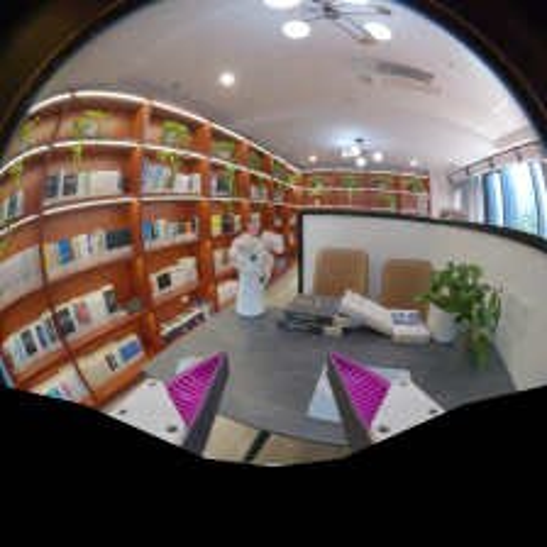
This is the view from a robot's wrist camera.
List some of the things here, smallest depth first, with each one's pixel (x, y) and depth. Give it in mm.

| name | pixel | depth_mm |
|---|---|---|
| light blue mouse pad | [323, 404] | 400 |
| white computer mouse | [186, 362] | 501 |
| white vase | [443, 328] | 531 |
| white book | [374, 316] | 662 |
| black book | [311, 328] | 710 |
| pink flower | [272, 242] | 740 |
| black book | [304, 308] | 752 |
| white vase | [250, 299] | 841 |
| brown chair | [401, 279] | 1158 |
| brown chair | [335, 269] | 1553 |
| green potted plant | [225, 150] | 2108 |
| green potted plant | [255, 159] | 2776 |
| green potted plant | [413, 186] | 3728 |
| green potted plant | [382, 181] | 4060 |
| green potted plant | [391, 203] | 4073 |
| green potted plant | [350, 184] | 4351 |

